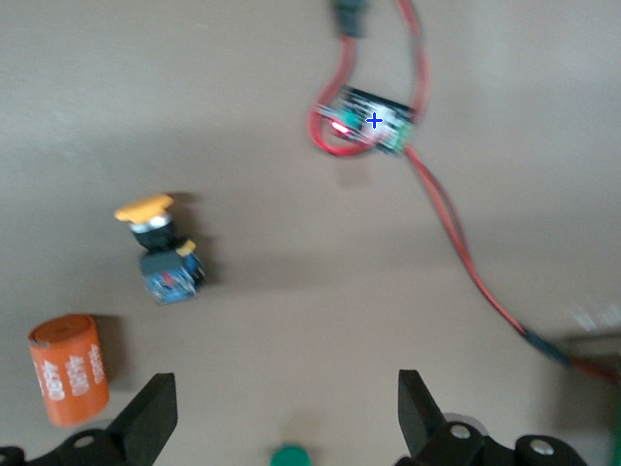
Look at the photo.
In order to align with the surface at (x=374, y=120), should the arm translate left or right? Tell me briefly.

Right, as far as I can tell.

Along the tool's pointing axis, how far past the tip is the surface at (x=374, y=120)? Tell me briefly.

Close to 108 millimeters.

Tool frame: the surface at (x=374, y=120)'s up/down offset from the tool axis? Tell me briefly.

Target offset 134 millimeters up.

